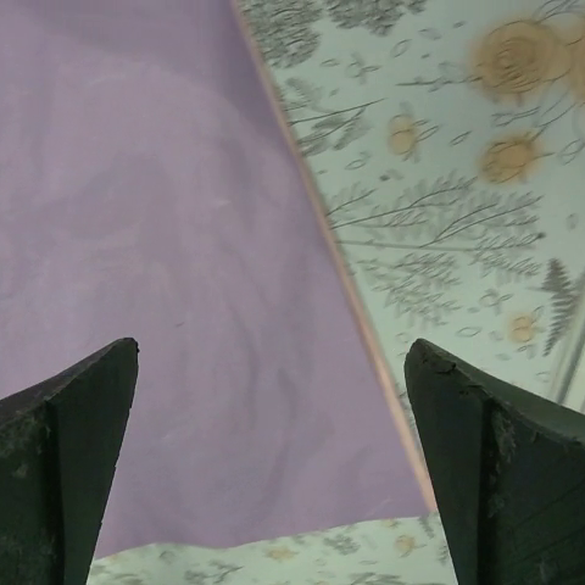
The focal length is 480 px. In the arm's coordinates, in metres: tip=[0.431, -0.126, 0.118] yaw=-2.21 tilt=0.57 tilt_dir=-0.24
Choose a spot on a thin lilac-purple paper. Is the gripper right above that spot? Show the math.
Thin lilac-purple paper: pixel (95, 188)
Spot straight below the gripper: (318, 259)
Error right in the image ~ -0.122 m
Error up in the image ~ 0.033 m
Image right, in the arm's axes = (cos(yaw), sin(yaw)) = (cos(-2.21), sin(-2.21)) = (-0.597, -0.803)
Image up, in the arm's axes = (-sin(yaw), cos(yaw)) = (0.803, -0.597)
Move = error right * image right + error up * image up = -0.122 * (-0.597, -0.803) + 0.033 * (0.803, -0.597) = (0.099, 0.078) m
Target = tip + move = (0.431, -0.126) + (0.099, 0.078) = (0.530, -0.048) m
Distance to move = sqrt(0.099**2 + 0.078**2) = 0.126 m
Lined up (within 0.02 m)? 0.126 >= 0.02, so no
